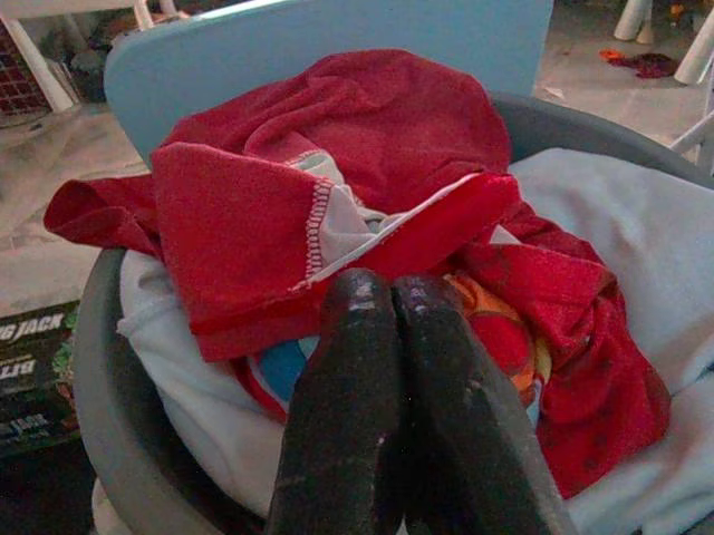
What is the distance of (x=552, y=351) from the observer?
0.147 meters

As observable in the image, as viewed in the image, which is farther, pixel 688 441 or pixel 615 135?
pixel 615 135

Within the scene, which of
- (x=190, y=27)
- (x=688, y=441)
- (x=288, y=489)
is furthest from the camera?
(x=190, y=27)

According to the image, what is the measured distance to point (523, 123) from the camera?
316 millimetres

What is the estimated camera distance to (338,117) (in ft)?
0.924

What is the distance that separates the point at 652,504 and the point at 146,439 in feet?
0.560

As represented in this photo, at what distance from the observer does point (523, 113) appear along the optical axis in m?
0.316

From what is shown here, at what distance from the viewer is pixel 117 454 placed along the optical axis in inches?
6.11

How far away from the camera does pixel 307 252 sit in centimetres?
15.6

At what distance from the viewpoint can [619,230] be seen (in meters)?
0.223

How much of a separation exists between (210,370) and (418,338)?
125 mm

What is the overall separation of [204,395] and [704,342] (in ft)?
0.602

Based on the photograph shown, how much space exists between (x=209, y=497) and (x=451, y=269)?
12.1 centimetres

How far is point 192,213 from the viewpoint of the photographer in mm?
177

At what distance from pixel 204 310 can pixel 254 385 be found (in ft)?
0.109

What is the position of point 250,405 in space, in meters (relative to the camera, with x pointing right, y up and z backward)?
(-0.041, -0.052, -0.168)

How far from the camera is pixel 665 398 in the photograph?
148 mm

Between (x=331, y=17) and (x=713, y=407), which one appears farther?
(x=331, y=17)

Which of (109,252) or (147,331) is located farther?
(109,252)

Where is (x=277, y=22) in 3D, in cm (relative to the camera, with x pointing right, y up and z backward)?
(-6.1, 18.0, -32.7)

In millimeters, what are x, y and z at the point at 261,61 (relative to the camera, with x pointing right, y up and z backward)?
(-74, 154, -333)

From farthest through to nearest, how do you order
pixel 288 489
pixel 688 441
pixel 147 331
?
1. pixel 147 331
2. pixel 688 441
3. pixel 288 489

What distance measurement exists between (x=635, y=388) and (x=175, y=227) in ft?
0.577
